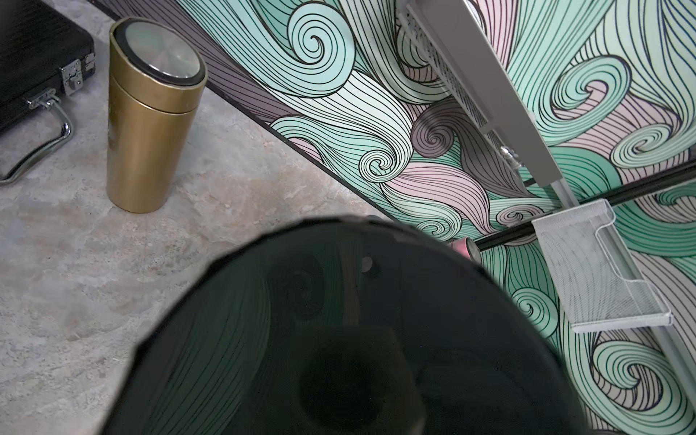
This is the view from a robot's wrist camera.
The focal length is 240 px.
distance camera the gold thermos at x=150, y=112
20.3 cm
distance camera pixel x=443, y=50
30.8 cm
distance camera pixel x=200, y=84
20.8 cm
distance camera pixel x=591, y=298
55.0 cm
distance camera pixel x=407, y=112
54.3 cm
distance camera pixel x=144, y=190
29.2 cm
